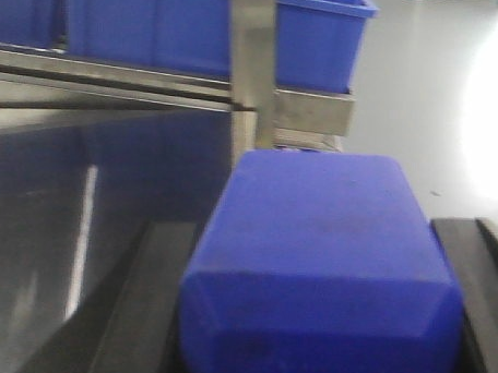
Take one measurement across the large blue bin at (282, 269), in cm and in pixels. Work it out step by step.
Actual size ≈ 4.0 cm
Opposite edges: (187, 269), (450, 269)
Apparent size = 450 - 187 = 263 px
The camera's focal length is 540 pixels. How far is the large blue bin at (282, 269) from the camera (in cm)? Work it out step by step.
Distance from the camera = focal length · actual size / apparent size = 540 · 4.0 / 263 = 8.2 cm
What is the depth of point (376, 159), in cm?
13.0
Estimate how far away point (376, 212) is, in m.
0.101
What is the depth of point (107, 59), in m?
0.797
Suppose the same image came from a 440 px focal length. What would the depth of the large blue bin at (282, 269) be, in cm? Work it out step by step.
Distance from the camera = focal length · actual size / apparent size = 440 · 4.0 / 263 = 6.7 cm
